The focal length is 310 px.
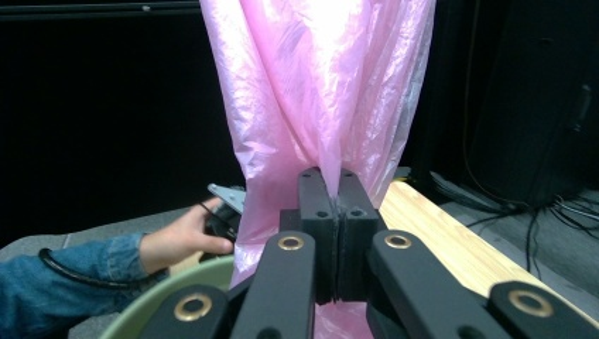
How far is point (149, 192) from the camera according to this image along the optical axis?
1354 millimetres

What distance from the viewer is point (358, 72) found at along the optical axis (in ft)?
0.306

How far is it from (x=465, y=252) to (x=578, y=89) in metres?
1.219

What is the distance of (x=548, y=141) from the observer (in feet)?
4.621

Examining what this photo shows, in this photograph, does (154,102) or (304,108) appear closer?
(304,108)

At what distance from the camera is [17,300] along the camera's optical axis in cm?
39.9

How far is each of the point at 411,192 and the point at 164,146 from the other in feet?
3.227

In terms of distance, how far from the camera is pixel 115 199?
132.2 centimetres

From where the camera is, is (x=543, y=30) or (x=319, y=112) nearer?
(x=319, y=112)

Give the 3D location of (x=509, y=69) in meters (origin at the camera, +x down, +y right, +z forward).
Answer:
(-0.446, 0.943, 1.366)

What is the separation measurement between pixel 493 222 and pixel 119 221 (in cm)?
188.9

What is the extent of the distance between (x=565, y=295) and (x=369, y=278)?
1663 millimetres

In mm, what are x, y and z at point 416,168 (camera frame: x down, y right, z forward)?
(-3, 687, 1801)

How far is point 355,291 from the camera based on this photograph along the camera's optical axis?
0.082m

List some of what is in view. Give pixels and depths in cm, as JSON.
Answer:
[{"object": "bag", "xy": [318, 85], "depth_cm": 9.5}]

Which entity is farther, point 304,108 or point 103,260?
point 103,260

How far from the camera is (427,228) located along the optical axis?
24.35 inches

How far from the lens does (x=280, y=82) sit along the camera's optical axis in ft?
0.344
